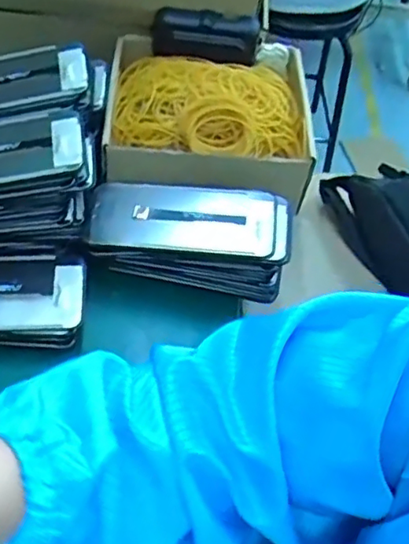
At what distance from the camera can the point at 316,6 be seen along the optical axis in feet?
5.026

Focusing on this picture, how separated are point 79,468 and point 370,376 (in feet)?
0.480

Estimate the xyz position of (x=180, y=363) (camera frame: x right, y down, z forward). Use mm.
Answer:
(-14, 51, 332)

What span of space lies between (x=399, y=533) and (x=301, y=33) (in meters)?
1.501

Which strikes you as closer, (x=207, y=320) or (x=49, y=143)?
(x=49, y=143)

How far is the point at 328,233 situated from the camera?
2.197ft

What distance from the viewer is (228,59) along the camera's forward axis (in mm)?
628

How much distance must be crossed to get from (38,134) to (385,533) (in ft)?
1.214

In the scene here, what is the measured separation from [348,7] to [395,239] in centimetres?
122.6

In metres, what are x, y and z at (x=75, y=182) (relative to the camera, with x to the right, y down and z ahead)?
(-0.104, -0.072, 0.479)

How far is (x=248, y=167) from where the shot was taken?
54.2cm

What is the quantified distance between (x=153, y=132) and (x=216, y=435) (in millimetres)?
303

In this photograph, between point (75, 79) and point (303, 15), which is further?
point (303, 15)

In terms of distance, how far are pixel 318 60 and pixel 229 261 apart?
1.452m

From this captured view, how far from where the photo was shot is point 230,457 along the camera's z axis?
0.319m

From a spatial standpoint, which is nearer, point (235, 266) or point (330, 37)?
point (235, 266)

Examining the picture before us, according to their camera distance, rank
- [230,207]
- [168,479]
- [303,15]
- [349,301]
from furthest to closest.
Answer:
[303,15]
[230,207]
[349,301]
[168,479]

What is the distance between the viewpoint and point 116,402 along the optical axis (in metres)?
0.293

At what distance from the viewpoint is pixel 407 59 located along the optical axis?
87.17 inches

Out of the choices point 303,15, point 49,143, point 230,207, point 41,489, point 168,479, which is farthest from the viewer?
point 303,15

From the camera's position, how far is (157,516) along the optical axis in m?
0.305

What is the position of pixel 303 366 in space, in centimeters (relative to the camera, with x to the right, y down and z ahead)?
(5.3, 5.1, 32.3)

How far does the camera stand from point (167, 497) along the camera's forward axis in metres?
0.305
